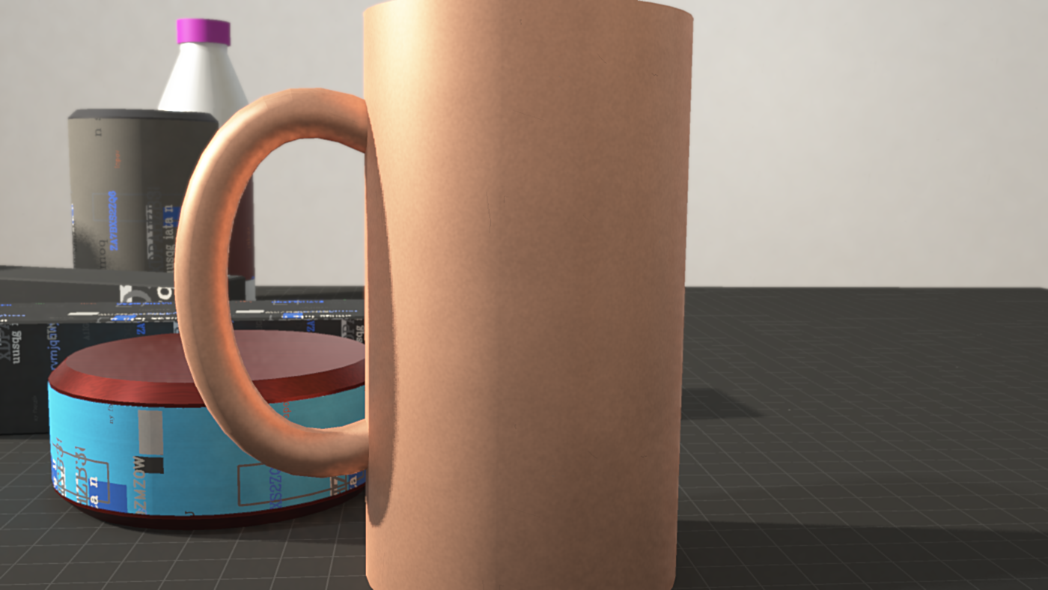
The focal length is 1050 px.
Q1. Tell me whether the mug at pixel [488, 290] is closer to the camera than point [319, 31].
A1. yes

Q2. Is point [948, 213] nearer the camera than the can at pixel [173, 446] is?
A2. no

Q3. How far away from the viewer does point [698, 59] sit? Reply in plain English.
A3. I'd estimate 256.4cm.

Q4. which one closer to camera, point [103, 239] or point [629, 528]? Reply in plain English.
A4. Point [629, 528] is the nearer one.

